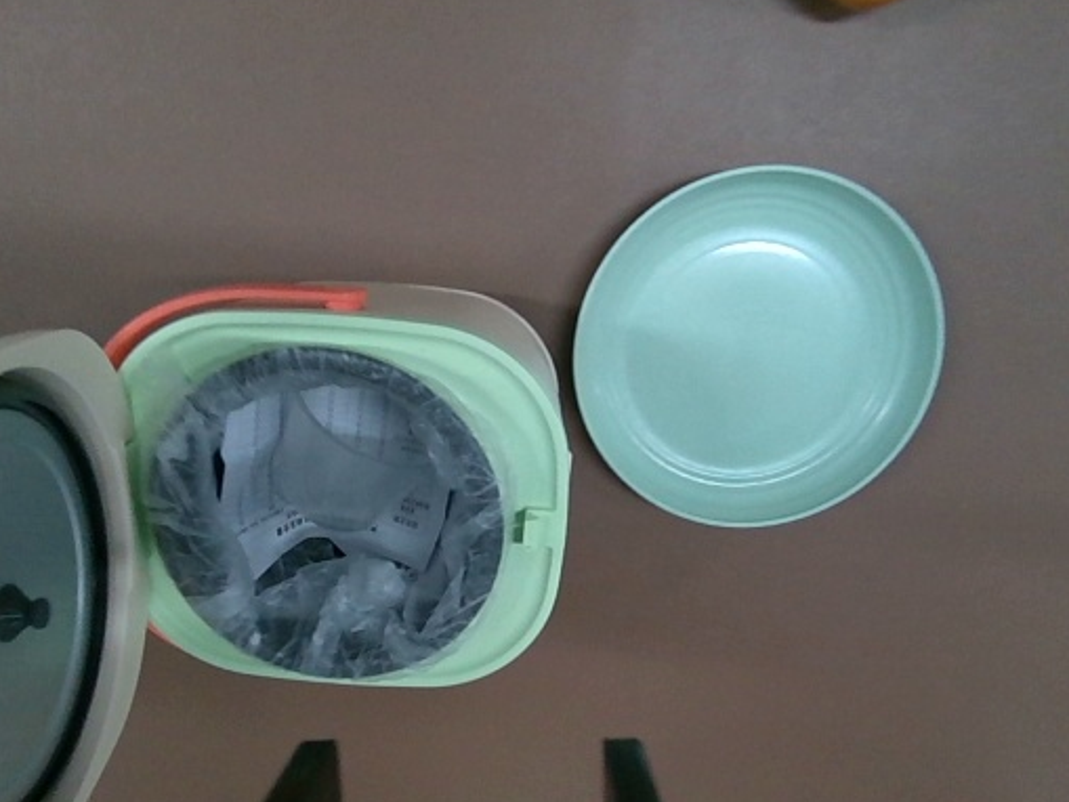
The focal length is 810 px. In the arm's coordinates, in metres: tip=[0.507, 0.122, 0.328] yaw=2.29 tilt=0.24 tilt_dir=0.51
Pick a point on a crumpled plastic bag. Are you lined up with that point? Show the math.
Crumpled plastic bag: pixel (332, 542)
Where the gripper would land: (525, 457)
Offset right in the picture ~ -0.085 m
Offset up in the picture ~ -0.042 m
Picture right, in the arm's axes = (cos(yaw), sin(yaw)) = (cos(2.29), sin(2.29)) = (-0.659, 0.752)
Picture up, in the arm's axes = (-sin(yaw), cos(yaw)) = (-0.752, -0.659)
Move = offset right * picture right + offset up * picture up = -0.085 * (-0.659, 0.752) + (-0.042) * (-0.752, -0.659) = (0.088, -0.036) m
New position = tip + move = (0.507, 0.122) + (0.088, -0.036) = (0.595, 0.086) m
Distance to move = sqrt(0.088**2 + (-0.036)**2) = 0.095 m
Lined up (within 0.02 m)? 0.095 >= 0.02, so no
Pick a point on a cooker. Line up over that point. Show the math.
Cooker: pixel (351, 498)
Where the gripper would land: (525, 457)
Offset right in the picture ~ -0.076 m
Offset up in the picture ~ -0.023 m
Picture right, in the arm's axes = (cos(yaw), sin(yaw)) = (cos(2.29), sin(2.29)) = (-0.659, 0.752)
Picture up, in the arm's axes = (-sin(yaw), cos(yaw)) = (-0.752, -0.659)
Move = offset right * picture right + offset up * picture up = -0.076 * (-0.659, 0.752) + (-0.023) * (-0.752, -0.659) = (0.067, -0.042) m
New position = tip + move = (0.507, 0.122) + (0.067, -0.042) = (0.574, 0.080) m
Distance to move = sqrt(0.067**2 + (-0.042)**2) = 0.079 m
Lined up to begin with (within 0.02 m)? 0.079 >= 0.02, so no
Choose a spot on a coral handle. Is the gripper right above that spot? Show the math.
Coral handle: pixel (248, 294)
Where the gripper would land: (525, 457)
Offset right in the picture ~ -0.109 m
Offset up in the picture ~ 0.062 m
Picture right, in the arm's axes = (cos(yaw), sin(yaw)) = (cos(2.29), sin(2.29)) = (-0.659, 0.752)
Picture up, in the arm's axes = (-sin(yaw), cos(yaw)) = (-0.752, -0.659)
Move = offset right * picture right + offset up * picture up = -0.109 * (-0.659, 0.752) + 0.062 * (-0.752, -0.659) = (0.025, -0.123) m
New position = tip + move = (0.507, 0.122) + (0.025, -0.123) = (0.532, -0.001) m
Distance to move = sqrt(0.025**2 + (-0.123)**2) = 0.126 m
Lined up (within 0.02 m)? 0.126 >= 0.02, so no
